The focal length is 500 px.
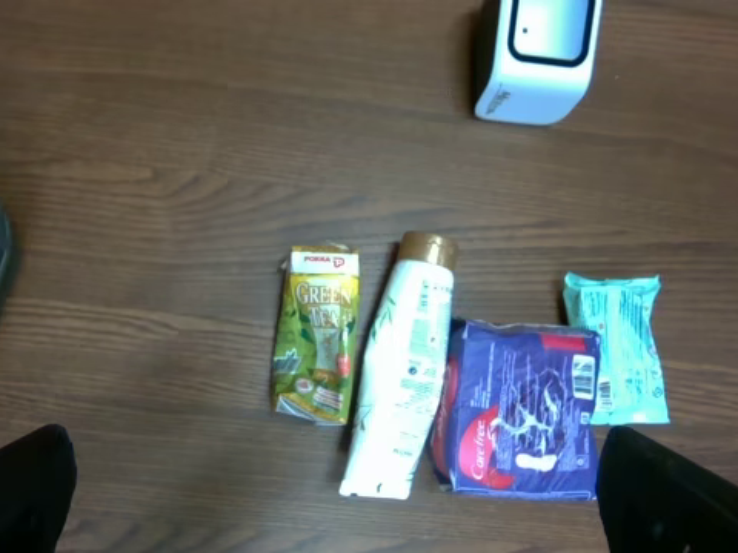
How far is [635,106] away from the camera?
525 mm

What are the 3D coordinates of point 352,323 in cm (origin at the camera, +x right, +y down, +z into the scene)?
(-1.3, 3.5, 37.1)

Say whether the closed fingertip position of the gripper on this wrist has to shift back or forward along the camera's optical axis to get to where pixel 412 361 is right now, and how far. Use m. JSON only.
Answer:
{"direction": "forward", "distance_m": 0.301}

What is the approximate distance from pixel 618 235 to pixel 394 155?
22.7 cm

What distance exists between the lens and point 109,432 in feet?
1.219

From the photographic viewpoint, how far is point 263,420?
39.7 centimetres

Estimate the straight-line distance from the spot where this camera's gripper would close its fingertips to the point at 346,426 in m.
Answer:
0.327

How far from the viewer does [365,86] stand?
471mm

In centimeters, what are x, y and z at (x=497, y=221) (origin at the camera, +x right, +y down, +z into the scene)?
(11.7, -5.0, 47.1)

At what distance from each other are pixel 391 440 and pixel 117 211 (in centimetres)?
29.0

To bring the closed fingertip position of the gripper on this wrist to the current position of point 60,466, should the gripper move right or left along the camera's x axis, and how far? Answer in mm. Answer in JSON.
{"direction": "left", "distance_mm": 48}

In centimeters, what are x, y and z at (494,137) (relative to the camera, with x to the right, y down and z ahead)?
(11.8, -13.2, 48.7)

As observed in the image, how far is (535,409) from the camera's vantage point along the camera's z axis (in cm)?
37.8

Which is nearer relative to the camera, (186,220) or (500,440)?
(500,440)

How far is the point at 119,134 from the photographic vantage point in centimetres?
41.7

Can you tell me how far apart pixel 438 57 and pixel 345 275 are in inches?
10.09

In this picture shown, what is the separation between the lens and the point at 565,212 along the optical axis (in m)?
0.486

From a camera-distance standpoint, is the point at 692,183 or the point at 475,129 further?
the point at 692,183

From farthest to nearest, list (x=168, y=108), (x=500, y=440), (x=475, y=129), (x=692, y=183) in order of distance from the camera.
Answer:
(x=692, y=183), (x=475, y=129), (x=168, y=108), (x=500, y=440)

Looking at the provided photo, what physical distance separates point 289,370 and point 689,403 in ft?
1.197

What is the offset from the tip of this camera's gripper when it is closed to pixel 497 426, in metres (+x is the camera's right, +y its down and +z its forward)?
(0.102, 0.076, 0.280)

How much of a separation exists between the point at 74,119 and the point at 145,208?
0.102 metres

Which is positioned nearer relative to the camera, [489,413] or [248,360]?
[489,413]

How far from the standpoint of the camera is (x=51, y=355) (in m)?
0.373

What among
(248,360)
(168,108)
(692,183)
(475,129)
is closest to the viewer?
(248,360)

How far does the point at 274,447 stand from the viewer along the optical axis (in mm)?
394

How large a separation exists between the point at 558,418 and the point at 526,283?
0.425 feet
